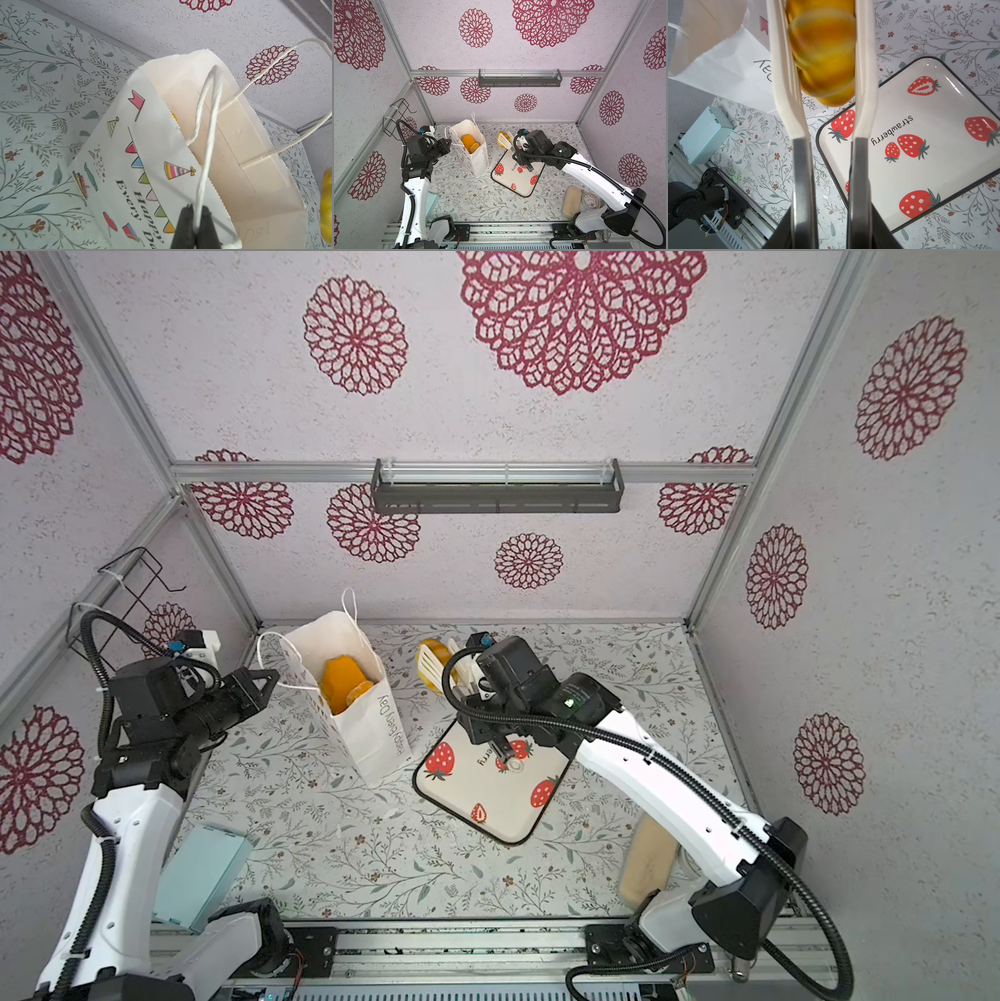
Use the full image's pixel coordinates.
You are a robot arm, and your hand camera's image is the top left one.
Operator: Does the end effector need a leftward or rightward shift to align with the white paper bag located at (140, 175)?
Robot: left
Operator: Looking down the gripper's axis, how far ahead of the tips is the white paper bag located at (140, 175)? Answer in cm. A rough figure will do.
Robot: 7 centimeters
